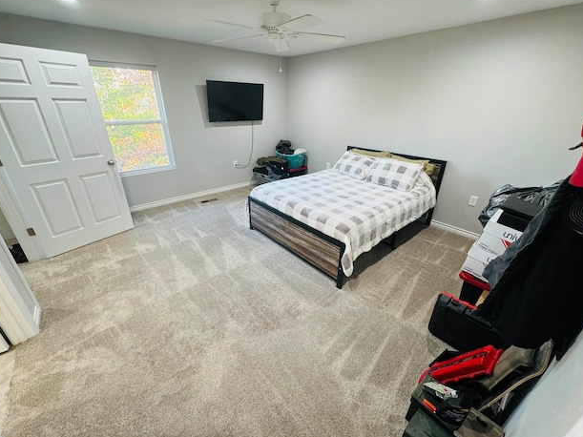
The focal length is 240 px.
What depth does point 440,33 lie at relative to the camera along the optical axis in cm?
275

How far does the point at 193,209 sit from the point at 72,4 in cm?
247

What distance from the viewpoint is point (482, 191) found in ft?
9.44

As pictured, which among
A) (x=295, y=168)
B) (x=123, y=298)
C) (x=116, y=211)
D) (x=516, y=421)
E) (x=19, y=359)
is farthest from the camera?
(x=295, y=168)

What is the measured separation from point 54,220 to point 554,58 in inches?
204

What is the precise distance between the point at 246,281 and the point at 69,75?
2721mm

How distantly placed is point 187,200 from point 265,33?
2810mm

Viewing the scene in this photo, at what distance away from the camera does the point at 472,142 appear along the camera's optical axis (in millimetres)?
2830

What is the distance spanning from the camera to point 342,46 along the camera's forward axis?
3591mm

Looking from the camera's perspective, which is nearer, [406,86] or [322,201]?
[322,201]

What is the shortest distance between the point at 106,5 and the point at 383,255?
142 inches

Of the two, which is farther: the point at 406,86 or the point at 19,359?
the point at 406,86

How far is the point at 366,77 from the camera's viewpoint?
3526 millimetres

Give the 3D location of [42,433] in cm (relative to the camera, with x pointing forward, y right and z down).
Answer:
(123, -125, 108)

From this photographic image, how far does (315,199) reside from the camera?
8.61 feet

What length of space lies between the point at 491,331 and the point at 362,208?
1.35 metres

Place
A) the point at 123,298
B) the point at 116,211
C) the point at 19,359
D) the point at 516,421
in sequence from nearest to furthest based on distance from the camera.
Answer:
the point at 516,421, the point at 19,359, the point at 123,298, the point at 116,211

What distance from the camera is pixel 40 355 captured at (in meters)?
1.61

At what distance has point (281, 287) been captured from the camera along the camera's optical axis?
2.22 meters

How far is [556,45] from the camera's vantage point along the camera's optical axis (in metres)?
2.16

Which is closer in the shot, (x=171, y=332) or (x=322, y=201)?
(x=171, y=332)

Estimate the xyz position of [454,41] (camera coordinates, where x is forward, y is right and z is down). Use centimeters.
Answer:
(268, 183, -199)

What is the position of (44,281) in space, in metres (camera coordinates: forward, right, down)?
(2.23, -2.28, 0.59)
